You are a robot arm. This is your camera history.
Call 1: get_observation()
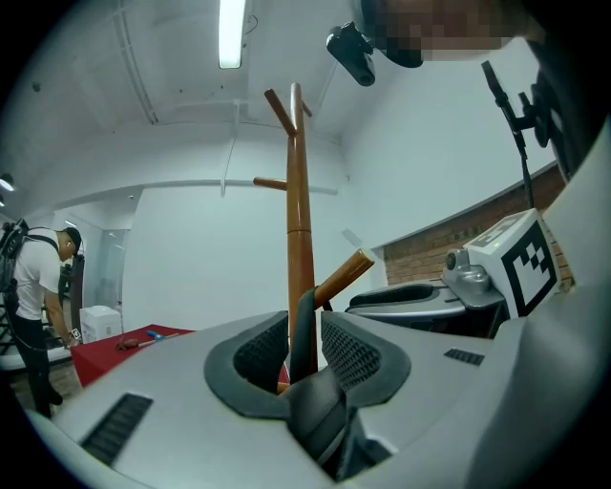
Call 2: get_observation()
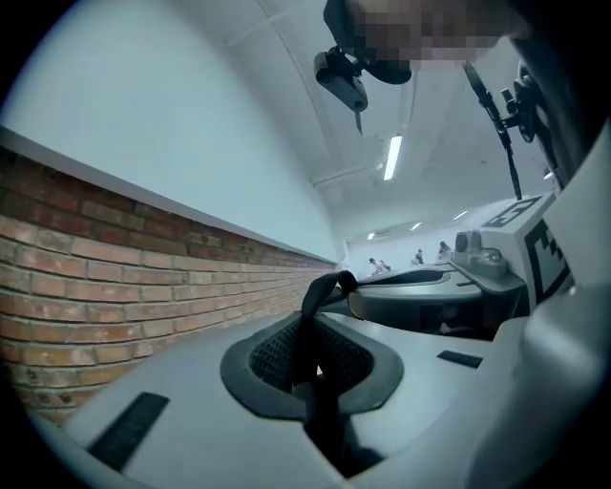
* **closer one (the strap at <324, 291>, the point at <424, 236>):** the strap at <324, 291>
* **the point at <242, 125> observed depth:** 2.5ft
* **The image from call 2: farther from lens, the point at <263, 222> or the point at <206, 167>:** the point at <263, 222>
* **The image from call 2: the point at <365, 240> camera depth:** 18.0ft
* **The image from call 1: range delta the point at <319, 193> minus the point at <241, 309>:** 1.4ft
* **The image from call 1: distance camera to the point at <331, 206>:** 4.9ft
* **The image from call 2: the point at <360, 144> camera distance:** 7.2ft
